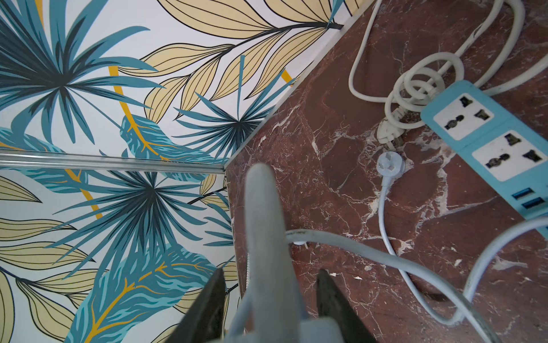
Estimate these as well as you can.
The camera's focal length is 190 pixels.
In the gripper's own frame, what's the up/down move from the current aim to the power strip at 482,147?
Up 2.0 centimeters.
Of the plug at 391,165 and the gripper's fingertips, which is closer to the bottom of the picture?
The gripper's fingertips.
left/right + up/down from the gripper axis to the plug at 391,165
Right 18.0 centimeters, down 3.6 centimeters.
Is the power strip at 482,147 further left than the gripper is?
No.
